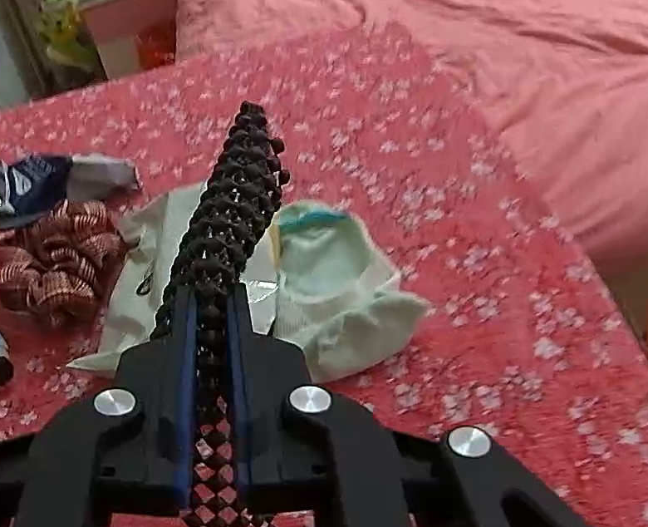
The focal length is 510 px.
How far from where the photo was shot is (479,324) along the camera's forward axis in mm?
238

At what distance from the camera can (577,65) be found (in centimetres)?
86.0

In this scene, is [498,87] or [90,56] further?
[90,56]

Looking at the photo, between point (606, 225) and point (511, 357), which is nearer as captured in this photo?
point (511, 357)

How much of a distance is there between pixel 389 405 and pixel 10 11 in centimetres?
242.7

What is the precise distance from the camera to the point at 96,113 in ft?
1.380

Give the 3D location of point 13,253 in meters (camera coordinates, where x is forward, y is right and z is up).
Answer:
(0.262, -0.180, 0.000)

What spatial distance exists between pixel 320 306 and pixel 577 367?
12.7 centimetres

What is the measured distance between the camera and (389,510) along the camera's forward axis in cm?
6.2

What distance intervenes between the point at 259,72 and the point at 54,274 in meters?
0.277

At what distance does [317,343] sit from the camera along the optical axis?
8.47 inches

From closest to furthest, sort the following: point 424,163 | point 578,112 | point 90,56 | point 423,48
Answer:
point 424,163 → point 423,48 → point 578,112 → point 90,56

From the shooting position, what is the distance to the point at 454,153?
0.324m

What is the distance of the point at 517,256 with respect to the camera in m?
0.262

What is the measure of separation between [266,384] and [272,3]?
1.342 meters

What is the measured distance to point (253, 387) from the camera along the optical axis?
86mm

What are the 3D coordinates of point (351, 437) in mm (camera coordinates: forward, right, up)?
(75, 5, -26)

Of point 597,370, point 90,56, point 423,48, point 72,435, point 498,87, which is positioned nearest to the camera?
point 72,435

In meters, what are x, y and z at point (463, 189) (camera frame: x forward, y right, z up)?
(0.300, 0.085, 0.042)

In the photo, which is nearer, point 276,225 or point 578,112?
point 276,225

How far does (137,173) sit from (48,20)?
2003 mm

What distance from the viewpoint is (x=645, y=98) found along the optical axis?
0.742 m

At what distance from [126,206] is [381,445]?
0.955 ft
